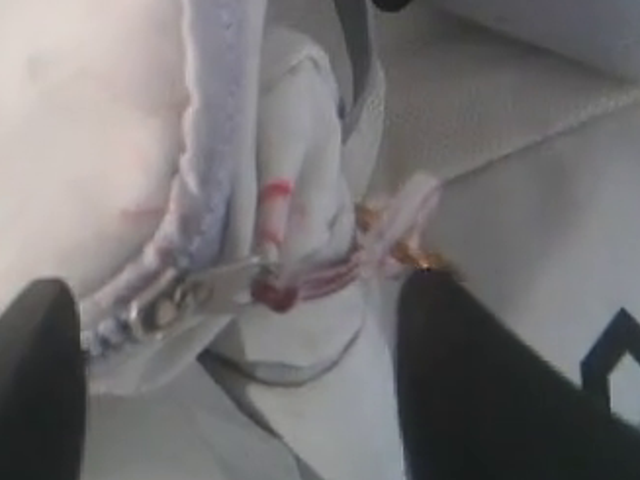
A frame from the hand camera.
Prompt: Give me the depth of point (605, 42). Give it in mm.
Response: 193 mm from the camera.

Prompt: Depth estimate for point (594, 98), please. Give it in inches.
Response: Point (594, 98) sits about 8.0 in away.

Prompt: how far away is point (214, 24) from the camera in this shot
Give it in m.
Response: Roughly 0.130 m from the viewpoint.

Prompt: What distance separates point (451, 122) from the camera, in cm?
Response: About 21.4 cm from the camera.

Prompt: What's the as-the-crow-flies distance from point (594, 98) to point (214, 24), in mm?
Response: 102 mm or so.

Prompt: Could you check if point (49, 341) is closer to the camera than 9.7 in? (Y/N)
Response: Y

